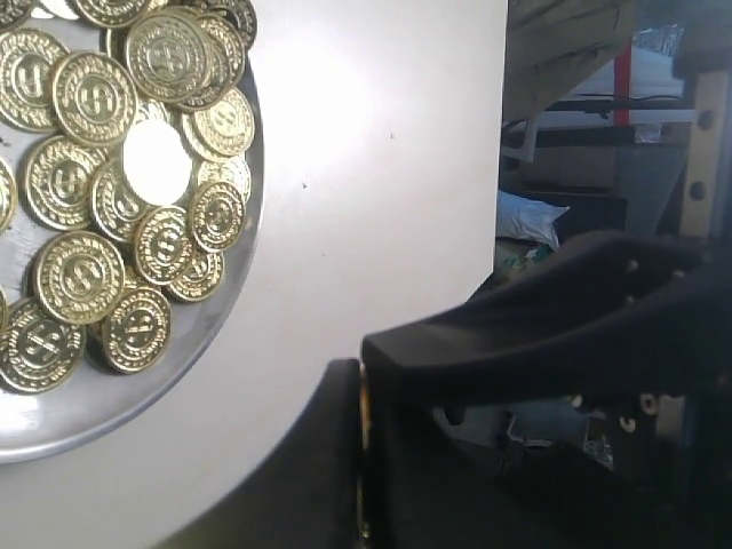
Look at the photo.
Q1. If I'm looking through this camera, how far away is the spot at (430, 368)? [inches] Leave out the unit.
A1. 3.7

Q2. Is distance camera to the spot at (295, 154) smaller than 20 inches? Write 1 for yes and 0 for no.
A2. 1

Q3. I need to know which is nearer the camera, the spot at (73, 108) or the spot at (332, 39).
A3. spot at (73, 108)

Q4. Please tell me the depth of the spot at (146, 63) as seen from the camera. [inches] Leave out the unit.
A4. 8.8

